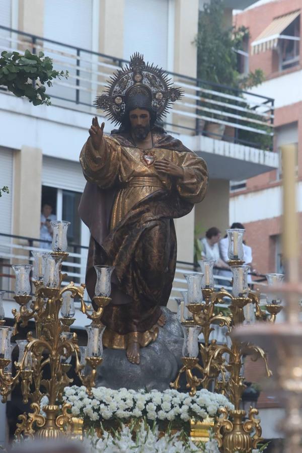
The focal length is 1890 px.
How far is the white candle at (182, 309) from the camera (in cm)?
1666.7
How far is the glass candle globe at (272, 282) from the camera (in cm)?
1432.7
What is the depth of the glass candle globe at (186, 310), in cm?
1599.0
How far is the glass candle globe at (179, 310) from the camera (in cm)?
1700.0
